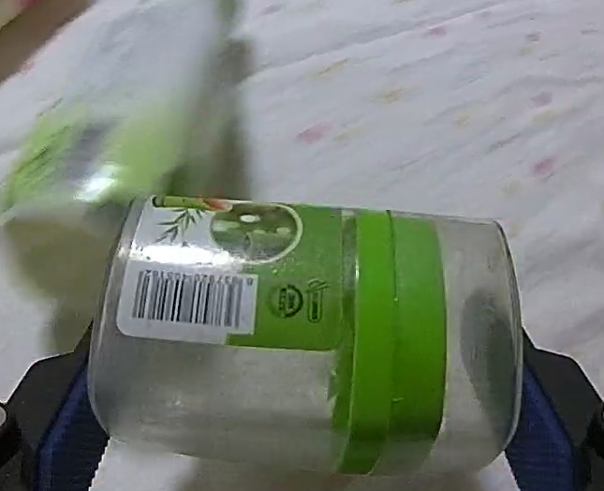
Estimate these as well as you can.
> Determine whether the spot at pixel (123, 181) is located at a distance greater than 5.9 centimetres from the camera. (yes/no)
yes
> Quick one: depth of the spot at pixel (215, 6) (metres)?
0.20 metres
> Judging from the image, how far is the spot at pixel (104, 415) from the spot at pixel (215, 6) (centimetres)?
16 centimetres
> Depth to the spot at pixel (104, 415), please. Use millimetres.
89 millimetres
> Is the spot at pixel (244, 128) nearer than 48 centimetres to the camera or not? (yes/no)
yes
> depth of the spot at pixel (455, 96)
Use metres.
0.23 metres
